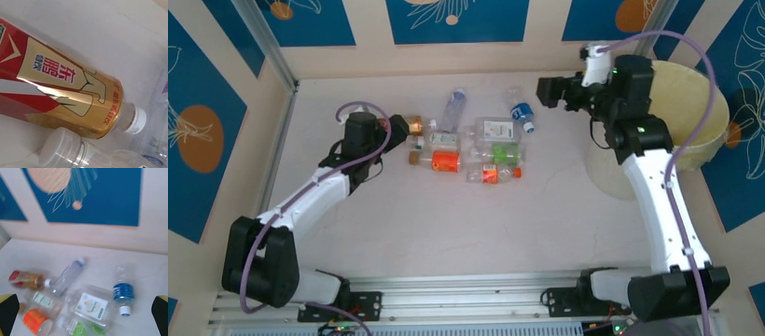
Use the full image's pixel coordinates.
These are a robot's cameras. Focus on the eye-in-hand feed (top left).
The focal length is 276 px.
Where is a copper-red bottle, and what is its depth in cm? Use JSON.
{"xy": [41, 84], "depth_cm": 21.2}
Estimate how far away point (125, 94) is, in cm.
34.5
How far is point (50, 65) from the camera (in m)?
0.220
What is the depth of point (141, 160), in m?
0.251
